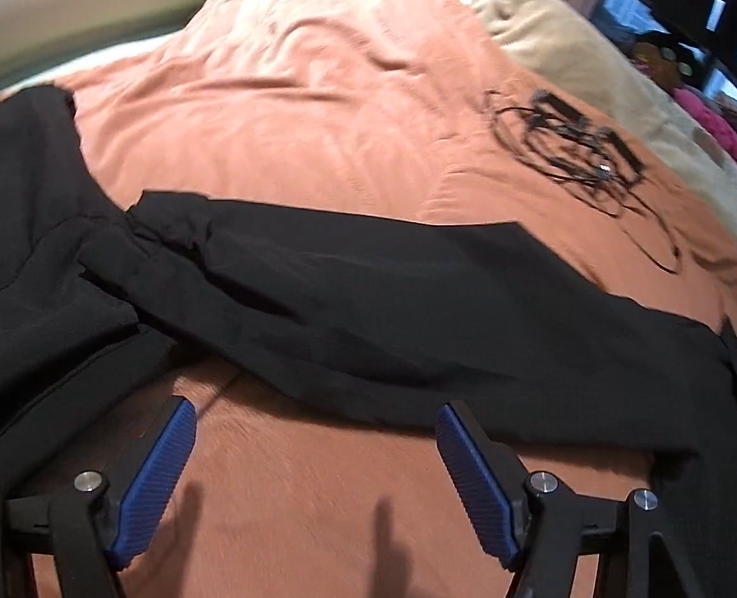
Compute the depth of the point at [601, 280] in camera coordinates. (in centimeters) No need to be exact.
approx. 34 cm
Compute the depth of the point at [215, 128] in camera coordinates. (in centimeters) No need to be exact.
approx. 29 cm
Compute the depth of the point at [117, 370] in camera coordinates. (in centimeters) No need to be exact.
approx. 12 cm
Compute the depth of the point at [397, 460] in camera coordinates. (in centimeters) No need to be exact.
approx. 17 cm
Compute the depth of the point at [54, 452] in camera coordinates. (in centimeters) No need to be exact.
approx. 10 cm
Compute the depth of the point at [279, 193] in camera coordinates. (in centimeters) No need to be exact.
approx. 26 cm
